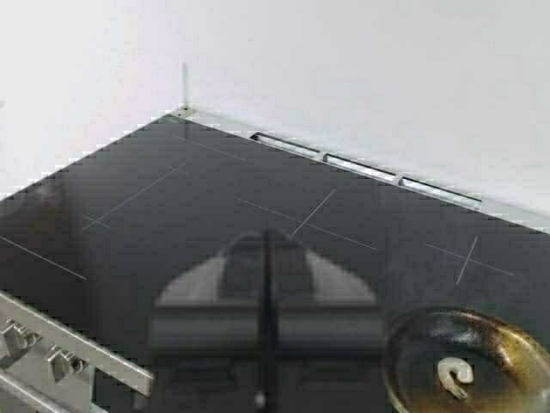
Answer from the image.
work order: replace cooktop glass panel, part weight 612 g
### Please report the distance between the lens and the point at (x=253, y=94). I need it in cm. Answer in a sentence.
The point at (x=253, y=94) sits about 103.5 cm away.

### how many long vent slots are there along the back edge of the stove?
three

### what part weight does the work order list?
612 g

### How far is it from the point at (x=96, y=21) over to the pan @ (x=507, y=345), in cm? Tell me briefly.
About 92.7 cm apart.

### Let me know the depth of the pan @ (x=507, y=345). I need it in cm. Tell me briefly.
Estimated at 63.1 cm.

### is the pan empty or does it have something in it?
has something in it

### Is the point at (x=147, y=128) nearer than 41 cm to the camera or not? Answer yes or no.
No

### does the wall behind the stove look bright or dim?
bright

